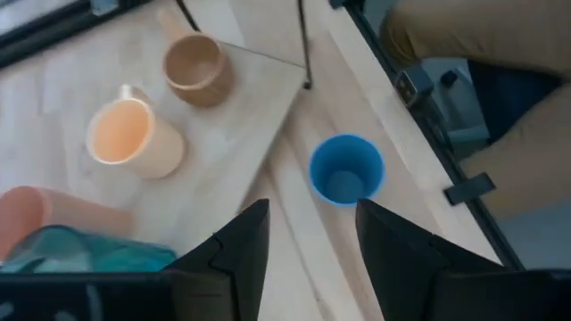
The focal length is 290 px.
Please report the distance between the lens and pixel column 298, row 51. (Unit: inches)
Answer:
about 19.4 inches
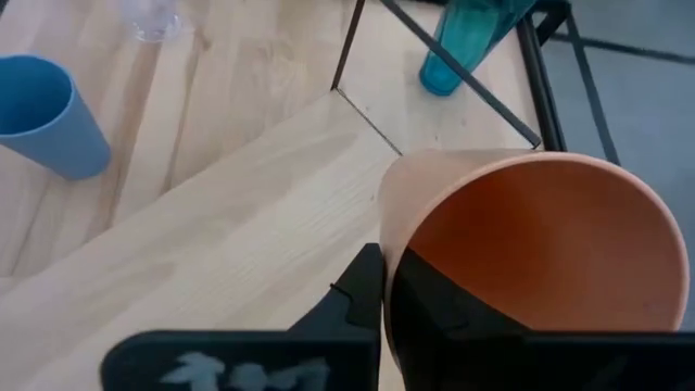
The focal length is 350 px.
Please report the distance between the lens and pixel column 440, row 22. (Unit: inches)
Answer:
about 17.2 inches
